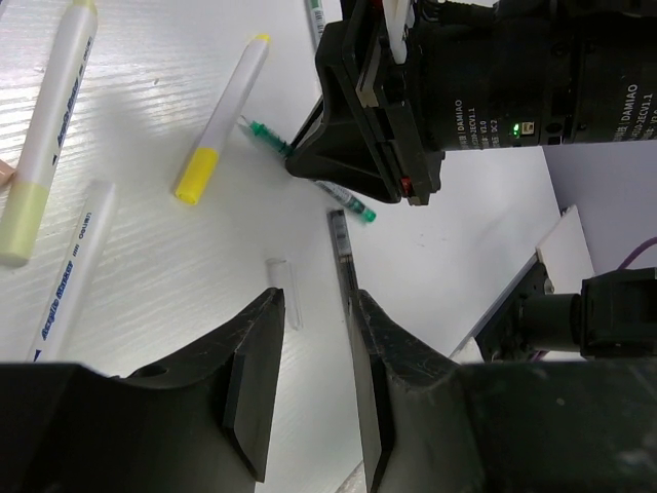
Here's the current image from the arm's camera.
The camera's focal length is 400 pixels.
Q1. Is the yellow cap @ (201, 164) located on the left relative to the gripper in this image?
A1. yes

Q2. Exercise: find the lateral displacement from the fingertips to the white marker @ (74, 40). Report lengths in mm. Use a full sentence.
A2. For the fingers to line up with the white marker @ (74, 40), the hand should shift 110mm left.

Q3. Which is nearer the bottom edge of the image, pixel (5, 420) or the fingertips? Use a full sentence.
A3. Pixel (5, 420) is closer to the bottom edge than the fingertips.

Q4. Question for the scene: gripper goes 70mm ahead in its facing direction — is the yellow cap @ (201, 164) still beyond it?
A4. yes

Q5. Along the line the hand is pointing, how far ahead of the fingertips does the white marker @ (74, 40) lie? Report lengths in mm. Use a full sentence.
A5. Looking down the gripper's axis, the fingertips are behind the white marker @ (74, 40) by 106mm.

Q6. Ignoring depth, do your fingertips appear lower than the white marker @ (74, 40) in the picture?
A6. Yes.

